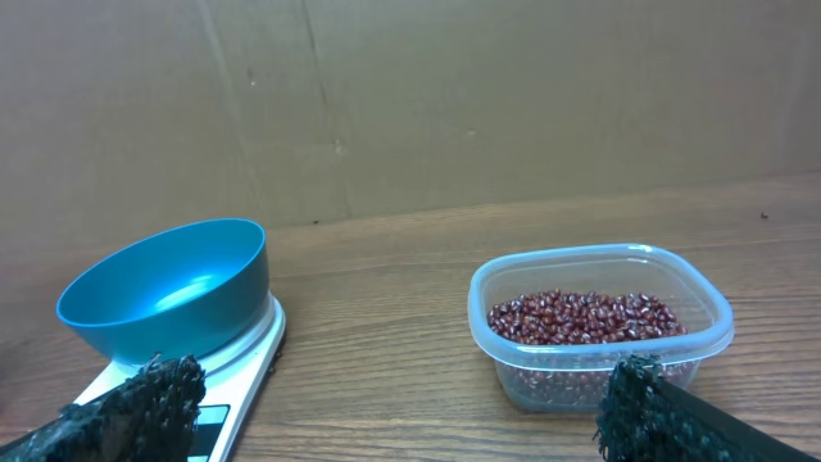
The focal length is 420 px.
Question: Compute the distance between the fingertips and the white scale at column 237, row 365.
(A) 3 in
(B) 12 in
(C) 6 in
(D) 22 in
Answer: B

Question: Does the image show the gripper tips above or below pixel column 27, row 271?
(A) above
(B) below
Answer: B

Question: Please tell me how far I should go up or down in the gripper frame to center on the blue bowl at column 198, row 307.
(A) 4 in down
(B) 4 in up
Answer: A

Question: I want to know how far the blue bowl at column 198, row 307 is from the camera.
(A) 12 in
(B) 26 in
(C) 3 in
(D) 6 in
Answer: A

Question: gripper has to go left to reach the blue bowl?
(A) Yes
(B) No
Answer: A

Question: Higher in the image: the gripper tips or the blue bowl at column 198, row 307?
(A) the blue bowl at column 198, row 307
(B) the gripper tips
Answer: A

